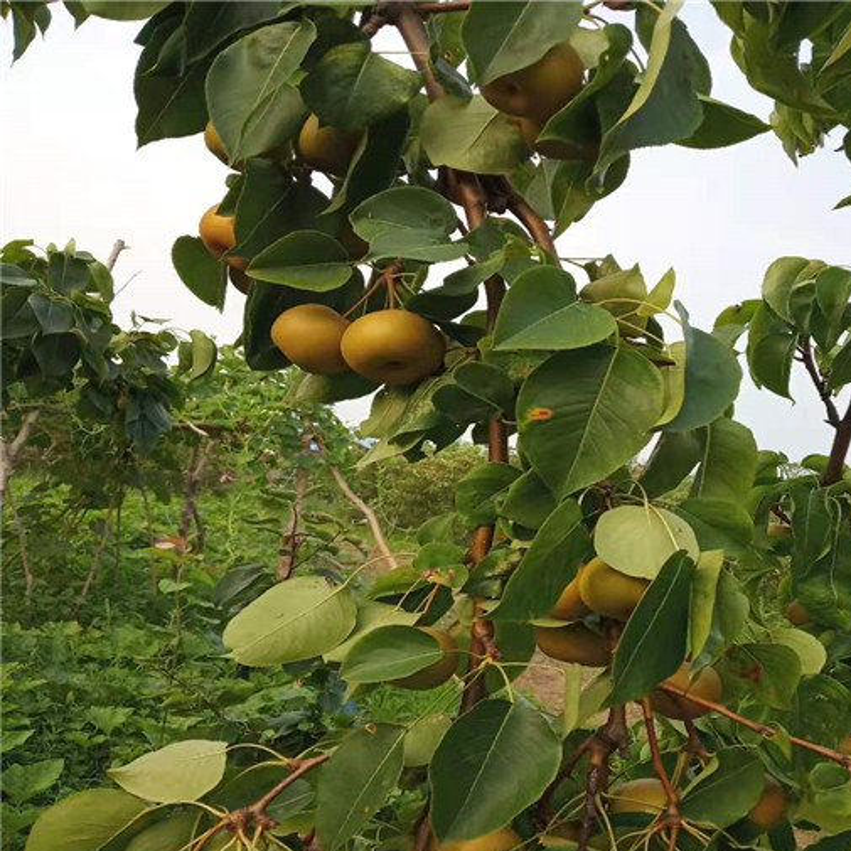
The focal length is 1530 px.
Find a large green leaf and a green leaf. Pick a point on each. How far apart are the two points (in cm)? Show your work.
Large green leaf: at (587, 413), depth ≈ 100.9 cm
Green leaf: at (654, 632), depth ≈ 96.5 cm
Offset across the image ≈ 14.6 cm
Depth offset = 100.9 - 96.5 = 4.4 cm
Straight-line distance = √(offset across the image² + depth offset²) = √(14.6² + 4.4²) = 15.2 cm
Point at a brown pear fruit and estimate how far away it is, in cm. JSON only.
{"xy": [393, 347], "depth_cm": 113.3}
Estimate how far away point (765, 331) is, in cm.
186.9
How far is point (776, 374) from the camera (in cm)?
184.8
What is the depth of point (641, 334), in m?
1.102
